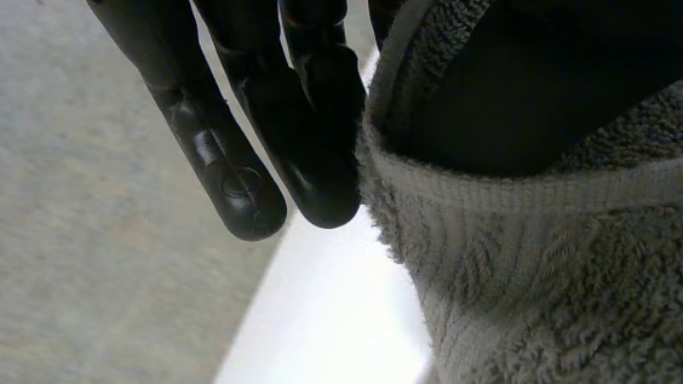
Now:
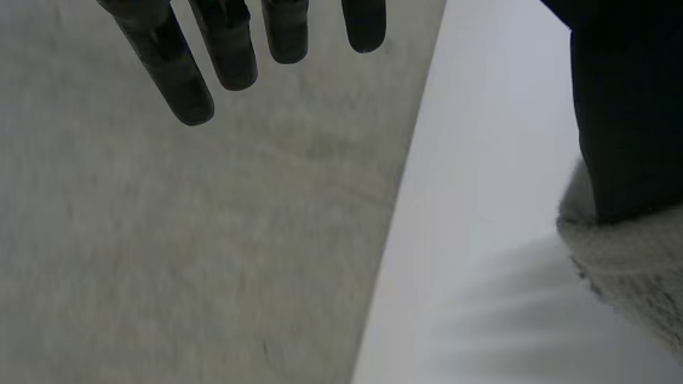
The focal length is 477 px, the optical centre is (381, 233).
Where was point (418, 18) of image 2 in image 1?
out of view
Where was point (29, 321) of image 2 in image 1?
[2, 104]
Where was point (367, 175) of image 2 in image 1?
[345, 27]
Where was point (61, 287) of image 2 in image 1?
[31, 78]
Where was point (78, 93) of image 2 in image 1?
out of view
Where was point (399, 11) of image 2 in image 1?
out of view
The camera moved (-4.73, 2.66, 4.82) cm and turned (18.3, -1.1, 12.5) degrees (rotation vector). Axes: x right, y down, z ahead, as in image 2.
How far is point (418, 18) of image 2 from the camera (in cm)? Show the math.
Match in image 1: out of view, so can't triangulate
Depth ≈ 67.1 cm
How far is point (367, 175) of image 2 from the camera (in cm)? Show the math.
Match in image 1: (345, 27)
Lens distortion: small
Corrected for the turn = (345, 27) rotated by (-18.3, 1.1, -12.5) degrees = (332, 200)
Parallax in x = 332 − 367 = -35 px
Pixels from centre = 332 − 381 = -49 px
Depth = (focal length × move right − pixels from centre × move ahead) / parallax = (477 × (-4.73) − (-49) × 4.82) / (-35) = (-2256.21 − (-236.18)) / (-35) = -2020.03 / (-35) = 57.7 cm
